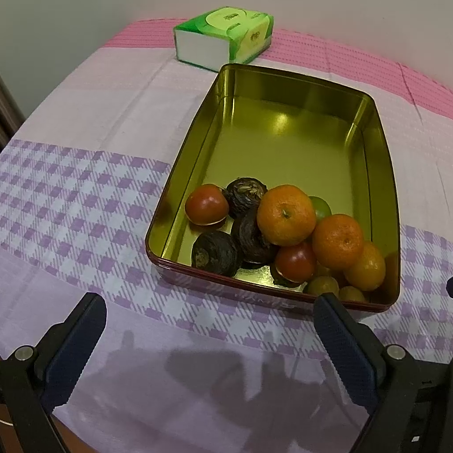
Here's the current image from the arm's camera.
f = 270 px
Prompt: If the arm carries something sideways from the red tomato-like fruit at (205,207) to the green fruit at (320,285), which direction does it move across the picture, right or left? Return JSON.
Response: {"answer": "right"}

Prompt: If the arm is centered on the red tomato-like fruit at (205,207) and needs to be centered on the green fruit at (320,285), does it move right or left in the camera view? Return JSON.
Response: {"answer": "right"}

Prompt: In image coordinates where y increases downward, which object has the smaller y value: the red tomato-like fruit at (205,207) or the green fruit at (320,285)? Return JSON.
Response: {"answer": "the red tomato-like fruit"}

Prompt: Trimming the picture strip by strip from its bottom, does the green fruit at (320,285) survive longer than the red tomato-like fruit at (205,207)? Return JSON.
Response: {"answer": "no"}

